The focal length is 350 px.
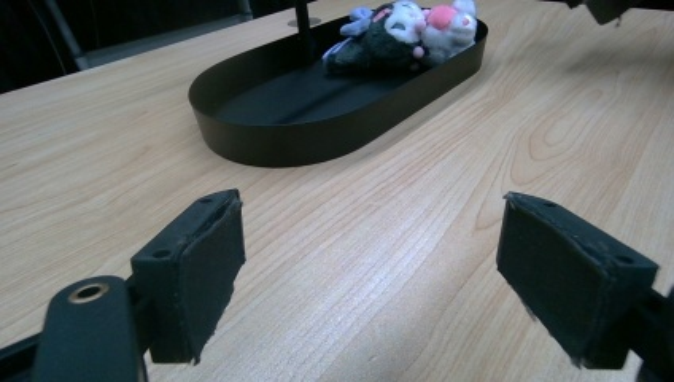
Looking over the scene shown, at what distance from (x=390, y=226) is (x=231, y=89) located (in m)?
0.205

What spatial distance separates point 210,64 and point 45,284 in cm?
29.1

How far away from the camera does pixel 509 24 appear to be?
41.9 cm

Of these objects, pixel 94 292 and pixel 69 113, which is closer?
pixel 94 292

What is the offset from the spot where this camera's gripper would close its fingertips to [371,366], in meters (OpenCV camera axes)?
(0.003, 0.057, 0.013)

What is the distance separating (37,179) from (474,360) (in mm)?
289

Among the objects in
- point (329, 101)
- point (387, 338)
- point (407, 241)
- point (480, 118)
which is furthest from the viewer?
point (329, 101)

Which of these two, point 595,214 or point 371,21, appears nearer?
point 595,214

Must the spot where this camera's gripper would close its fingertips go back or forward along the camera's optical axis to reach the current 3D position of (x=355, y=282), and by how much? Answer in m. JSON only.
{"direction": "forward", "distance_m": 0.041}

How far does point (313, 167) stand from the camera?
0.223m

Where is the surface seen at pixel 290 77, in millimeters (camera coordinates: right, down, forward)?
(-45, -110, 333)

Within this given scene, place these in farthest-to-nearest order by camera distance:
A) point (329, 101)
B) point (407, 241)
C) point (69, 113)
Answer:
point (69, 113), point (329, 101), point (407, 241)

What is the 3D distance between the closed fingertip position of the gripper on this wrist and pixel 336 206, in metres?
0.081

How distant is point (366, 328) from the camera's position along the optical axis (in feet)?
0.453

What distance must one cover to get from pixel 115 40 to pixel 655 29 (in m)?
1.681

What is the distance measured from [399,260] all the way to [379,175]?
64mm

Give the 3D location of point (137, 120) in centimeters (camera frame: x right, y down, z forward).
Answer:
(-17.1, -6.1, 29.4)

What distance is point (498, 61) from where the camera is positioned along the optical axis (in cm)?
33.6

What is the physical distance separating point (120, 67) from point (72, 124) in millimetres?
144

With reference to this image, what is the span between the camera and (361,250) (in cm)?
16.9

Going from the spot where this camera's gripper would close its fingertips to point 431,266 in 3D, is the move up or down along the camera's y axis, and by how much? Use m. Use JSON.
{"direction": "down", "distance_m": 0.027}

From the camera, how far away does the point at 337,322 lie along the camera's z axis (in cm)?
14.1

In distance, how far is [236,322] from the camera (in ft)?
0.474

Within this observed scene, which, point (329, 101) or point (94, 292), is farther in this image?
point (329, 101)

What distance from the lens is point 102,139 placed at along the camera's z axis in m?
0.273

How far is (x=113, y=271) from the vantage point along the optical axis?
0.169m

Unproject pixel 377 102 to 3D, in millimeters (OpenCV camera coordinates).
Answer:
(26, -58, 226)
